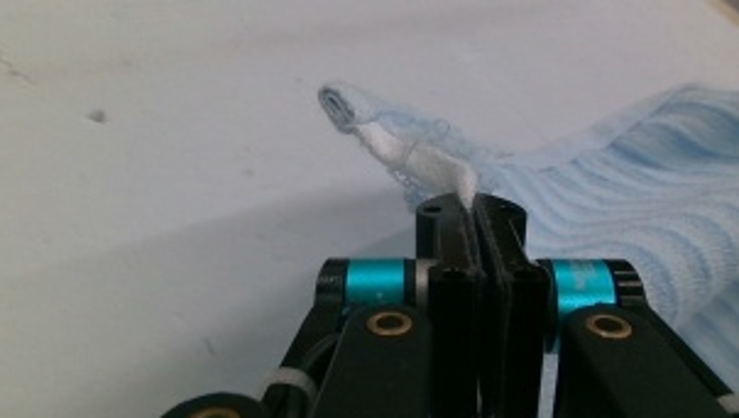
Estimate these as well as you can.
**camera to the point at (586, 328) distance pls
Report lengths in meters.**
0.068 m

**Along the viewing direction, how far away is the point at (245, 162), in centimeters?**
21.2 cm

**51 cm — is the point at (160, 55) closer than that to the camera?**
yes

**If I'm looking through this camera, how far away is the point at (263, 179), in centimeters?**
20.8 cm

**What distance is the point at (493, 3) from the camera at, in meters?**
0.350 m

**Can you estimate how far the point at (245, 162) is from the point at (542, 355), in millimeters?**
158 mm

